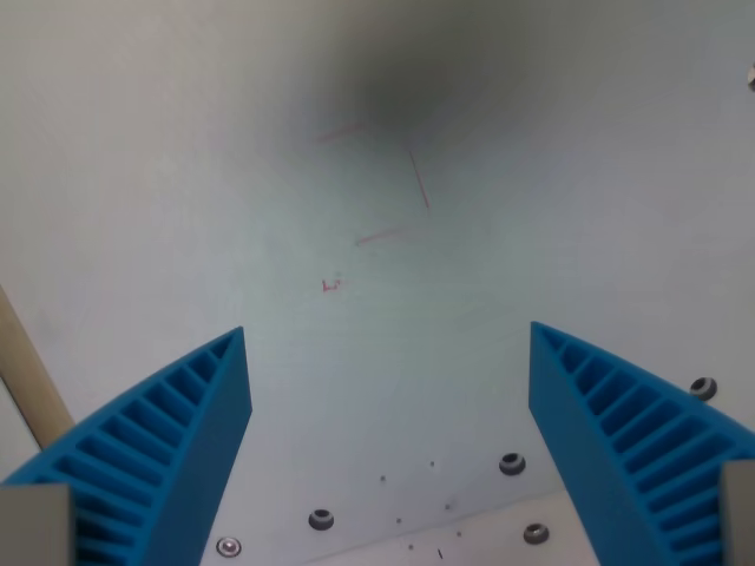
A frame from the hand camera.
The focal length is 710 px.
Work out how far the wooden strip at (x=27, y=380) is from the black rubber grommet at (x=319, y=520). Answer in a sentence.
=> The real-world distance between the wooden strip at (x=27, y=380) and the black rubber grommet at (x=319, y=520) is approximately 21 centimeters.
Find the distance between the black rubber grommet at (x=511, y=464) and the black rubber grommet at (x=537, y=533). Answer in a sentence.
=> From the black rubber grommet at (x=511, y=464) to the black rubber grommet at (x=537, y=533) it is 6 centimeters.
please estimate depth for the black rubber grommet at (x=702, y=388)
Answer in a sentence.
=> The camera sees the black rubber grommet at (x=702, y=388) at a depth of 47 centimeters.
